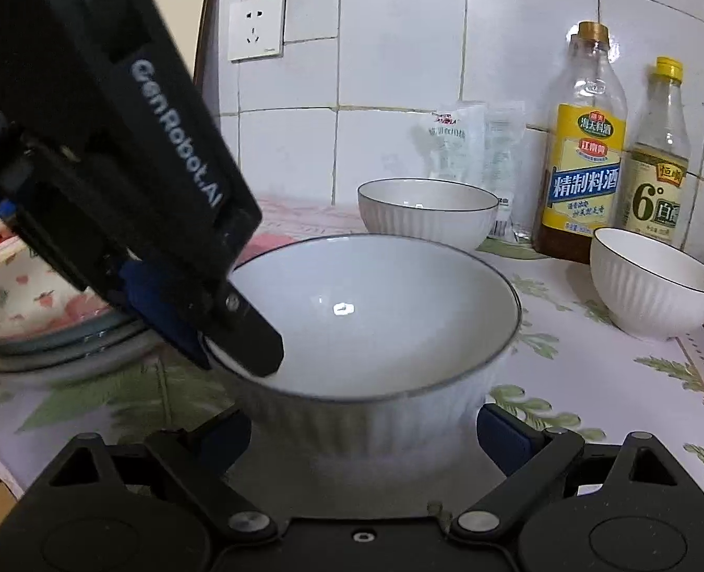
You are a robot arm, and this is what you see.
Query: Is the spot at pixel column 680, row 424 farther from the camera than the spot at pixel column 502, row 157, or is it the other way around?
Result: The spot at pixel column 502, row 157.
Query: hey which is further back, the spot at pixel column 623, row 439 or the spot at pixel column 605, row 395
Result: The spot at pixel column 605, row 395.
Query: what depth is the spot at pixel column 200, row 294 at
Report lengths in centimetres.
Result: 9.8 cm.
Query: The spot at pixel column 367, row 250 is less than 43 cm from camera, true?
Result: Yep.
Query: Give the depth of the spot at pixel column 317, row 90 relative to the camera. Report lengths in centimetres.
Result: 45.2 cm.
Query: The spot at pixel column 317, row 90 from the spot at pixel column 605, row 395, distance in centimetres?
Result: 45.4 cm.
